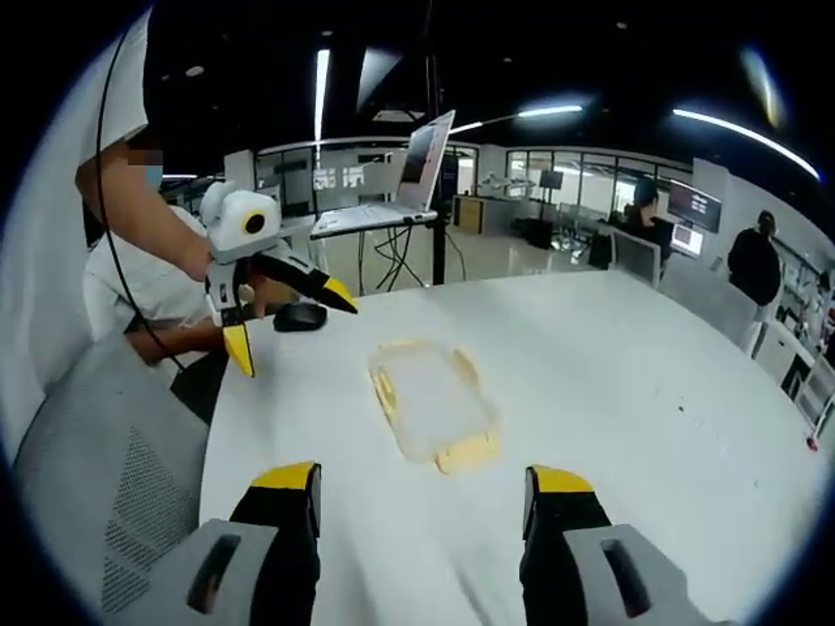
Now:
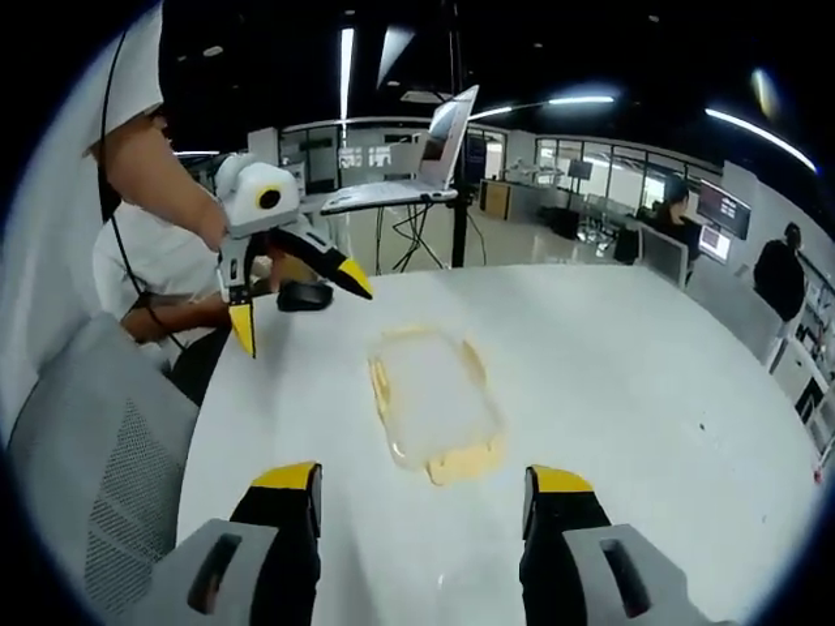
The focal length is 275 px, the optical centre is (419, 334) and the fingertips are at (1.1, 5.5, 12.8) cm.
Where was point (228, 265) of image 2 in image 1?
[218, 290]
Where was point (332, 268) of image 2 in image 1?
[317, 287]
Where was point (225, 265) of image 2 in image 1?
[214, 290]
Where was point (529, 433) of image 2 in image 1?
[521, 426]
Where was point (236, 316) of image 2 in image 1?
[232, 337]
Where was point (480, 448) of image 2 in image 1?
[480, 439]
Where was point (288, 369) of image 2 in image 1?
[290, 386]
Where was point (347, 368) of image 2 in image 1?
[347, 380]
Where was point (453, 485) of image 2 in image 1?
[459, 474]
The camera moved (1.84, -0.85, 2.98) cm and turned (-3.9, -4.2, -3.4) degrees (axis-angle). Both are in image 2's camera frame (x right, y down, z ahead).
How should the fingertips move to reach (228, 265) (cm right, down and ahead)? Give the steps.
Match in image 1: (218, 290)
Lens distortion: too large to triangulate
Depth ≈ 21.4 cm
Right of the camera ≈ -18.4 cm
Down from the camera ≈ -6.7 cm
From the fingertips = (right, down, depth) − fingertips = (-18.4, -6.7, 21.4) − (1.1, 5.5, 12.8) = (-19.5, -12.2, 8.6) cm
Between the fingers? no
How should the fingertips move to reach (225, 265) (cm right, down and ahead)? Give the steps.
Match in image 1: (214, 290)
Lens distortion: too large to triangulate
Depth ≈ 21.3 cm
Right of the camera ≈ -18.9 cm
Down from the camera ≈ -6.8 cm
From the fingertips = (right, down, depth) − fingertips = (-18.9, -6.8, 21.3) − (1.1, 5.5, 12.8) = (-20.0, -12.3, 8.5) cm
Between the fingers? no
